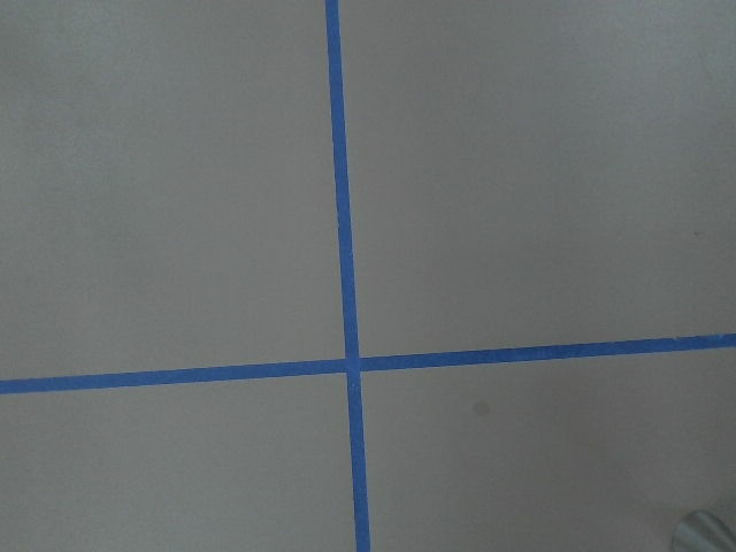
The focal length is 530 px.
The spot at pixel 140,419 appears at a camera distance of 39cm.
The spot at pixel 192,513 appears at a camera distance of 38cm.
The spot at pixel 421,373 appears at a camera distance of 39cm.
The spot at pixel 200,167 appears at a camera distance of 40cm.
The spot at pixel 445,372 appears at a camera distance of 39cm.
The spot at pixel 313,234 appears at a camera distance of 40cm.
